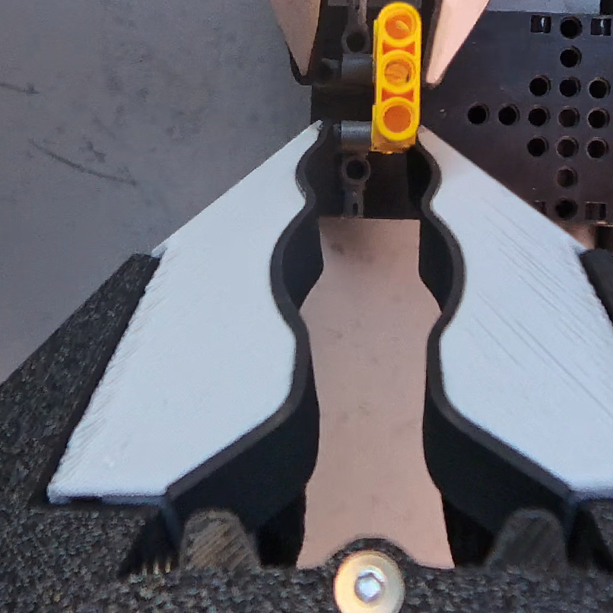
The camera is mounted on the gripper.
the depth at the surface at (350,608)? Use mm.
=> 57
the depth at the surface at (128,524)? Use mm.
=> 68
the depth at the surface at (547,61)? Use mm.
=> 147
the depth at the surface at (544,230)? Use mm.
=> 96
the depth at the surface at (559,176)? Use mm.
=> 155
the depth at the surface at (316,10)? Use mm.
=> 124
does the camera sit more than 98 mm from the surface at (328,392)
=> Yes.
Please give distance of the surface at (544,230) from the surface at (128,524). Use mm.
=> 71
